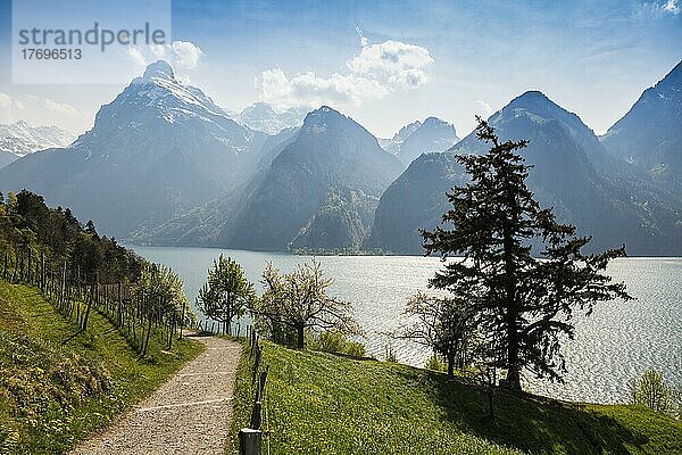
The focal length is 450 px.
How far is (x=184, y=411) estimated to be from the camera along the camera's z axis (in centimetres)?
2203

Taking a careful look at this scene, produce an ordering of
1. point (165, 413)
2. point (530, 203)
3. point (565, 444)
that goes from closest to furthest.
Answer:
point (165, 413), point (565, 444), point (530, 203)

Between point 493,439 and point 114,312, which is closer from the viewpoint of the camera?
point 493,439

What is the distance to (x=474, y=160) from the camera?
42.6m

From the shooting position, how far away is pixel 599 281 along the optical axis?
3916 centimetres

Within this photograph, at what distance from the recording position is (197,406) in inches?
897

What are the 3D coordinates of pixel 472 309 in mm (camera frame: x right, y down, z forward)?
(11968, 7513, 41375)

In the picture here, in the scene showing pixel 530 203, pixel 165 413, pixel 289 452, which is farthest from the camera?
pixel 530 203

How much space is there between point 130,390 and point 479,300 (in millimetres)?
29266

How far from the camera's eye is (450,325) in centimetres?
5100

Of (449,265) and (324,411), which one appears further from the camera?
(449,265)

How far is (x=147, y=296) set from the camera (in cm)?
6862

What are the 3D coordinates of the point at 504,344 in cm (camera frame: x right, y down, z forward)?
(1440, 1028, 4006)

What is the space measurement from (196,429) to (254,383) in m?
6.27

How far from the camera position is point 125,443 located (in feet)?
57.6

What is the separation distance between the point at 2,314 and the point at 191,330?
50854 millimetres

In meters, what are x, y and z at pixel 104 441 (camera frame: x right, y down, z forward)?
(-9.21, 8.33, 17.64)

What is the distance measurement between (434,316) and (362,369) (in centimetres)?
2054

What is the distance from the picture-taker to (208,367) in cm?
3469

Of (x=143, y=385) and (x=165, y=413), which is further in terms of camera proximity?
(x=143, y=385)

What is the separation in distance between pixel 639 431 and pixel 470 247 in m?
19.7

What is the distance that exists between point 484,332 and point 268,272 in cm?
3852

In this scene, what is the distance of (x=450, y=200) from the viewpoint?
138ft
